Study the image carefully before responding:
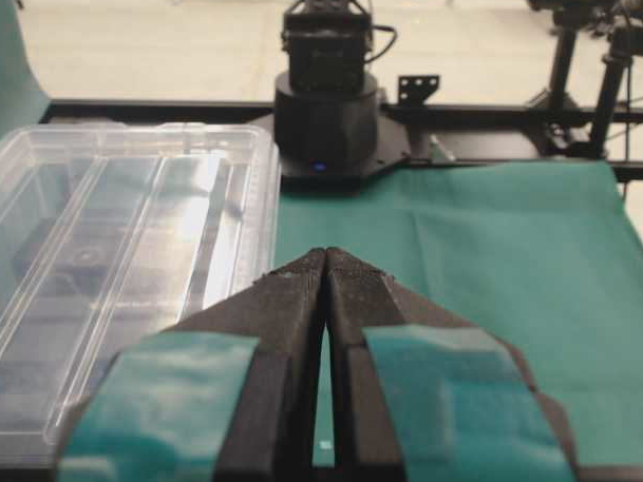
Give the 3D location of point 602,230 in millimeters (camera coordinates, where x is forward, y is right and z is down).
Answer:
(724, 302, -11)

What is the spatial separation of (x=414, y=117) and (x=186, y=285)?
0.588m

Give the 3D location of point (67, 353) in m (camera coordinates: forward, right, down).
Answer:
(0.385, -0.147, 0.065)

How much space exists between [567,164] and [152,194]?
0.518 metres

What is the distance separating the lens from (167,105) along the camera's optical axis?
3.110ft

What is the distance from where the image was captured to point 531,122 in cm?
93.8

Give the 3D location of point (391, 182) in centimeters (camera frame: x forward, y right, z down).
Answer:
(80.0, 8.3, -6.9)

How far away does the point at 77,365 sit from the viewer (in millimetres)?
379

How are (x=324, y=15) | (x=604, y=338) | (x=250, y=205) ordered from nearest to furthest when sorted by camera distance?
(x=250, y=205)
(x=604, y=338)
(x=324, y=15)

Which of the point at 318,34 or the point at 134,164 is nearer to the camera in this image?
the point at 134,164

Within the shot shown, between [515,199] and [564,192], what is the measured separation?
0.192ft

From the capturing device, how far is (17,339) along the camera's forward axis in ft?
1.282

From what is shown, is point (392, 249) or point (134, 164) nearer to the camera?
point (134, 164)

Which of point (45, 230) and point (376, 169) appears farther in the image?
point (376, 169)

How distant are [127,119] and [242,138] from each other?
509 millimetres

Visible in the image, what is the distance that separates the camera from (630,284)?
25.38 inches

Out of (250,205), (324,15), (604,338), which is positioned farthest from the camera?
(324,15)

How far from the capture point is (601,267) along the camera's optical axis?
668mm

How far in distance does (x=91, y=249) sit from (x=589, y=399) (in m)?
0.386

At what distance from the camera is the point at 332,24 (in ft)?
2.386

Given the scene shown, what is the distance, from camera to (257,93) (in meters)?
3.084

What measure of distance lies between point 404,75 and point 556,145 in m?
0.225

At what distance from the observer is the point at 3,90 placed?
31.20 inches
